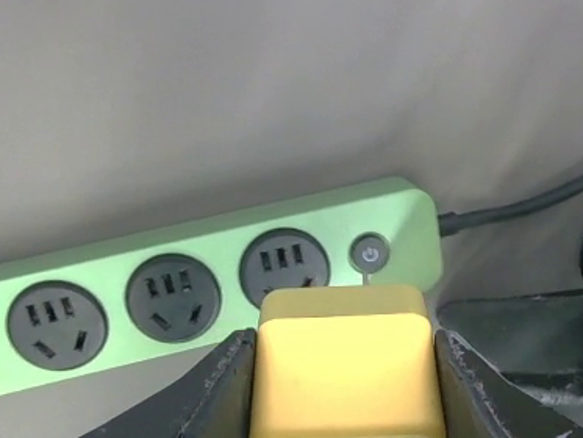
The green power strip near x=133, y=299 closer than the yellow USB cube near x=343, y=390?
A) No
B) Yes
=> A
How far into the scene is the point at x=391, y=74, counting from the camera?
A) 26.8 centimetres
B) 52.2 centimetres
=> A
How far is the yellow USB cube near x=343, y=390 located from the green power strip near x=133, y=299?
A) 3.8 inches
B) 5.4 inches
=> B
